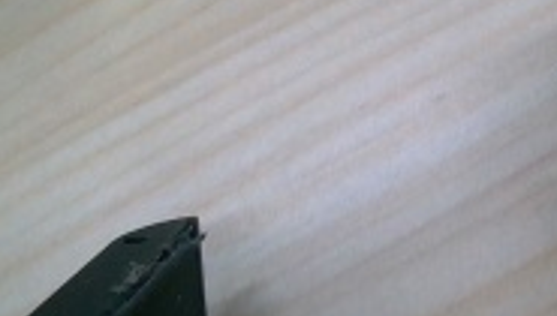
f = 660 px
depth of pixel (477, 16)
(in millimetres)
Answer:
roughly 130 mm
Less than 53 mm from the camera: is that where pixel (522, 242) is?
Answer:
no
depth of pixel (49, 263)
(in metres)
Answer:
roughly 0.117 m
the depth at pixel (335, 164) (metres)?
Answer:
roughly 0.118 m
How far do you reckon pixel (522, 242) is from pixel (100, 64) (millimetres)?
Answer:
roughly 87 mm
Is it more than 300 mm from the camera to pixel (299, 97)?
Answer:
no
